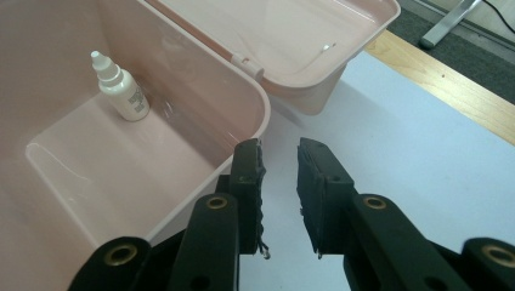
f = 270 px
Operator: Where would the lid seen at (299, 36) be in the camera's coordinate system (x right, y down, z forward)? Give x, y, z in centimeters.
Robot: 3.5, -8.9, 21.7
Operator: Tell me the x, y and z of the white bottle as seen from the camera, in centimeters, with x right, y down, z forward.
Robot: -12.5, -5.3, 23.7
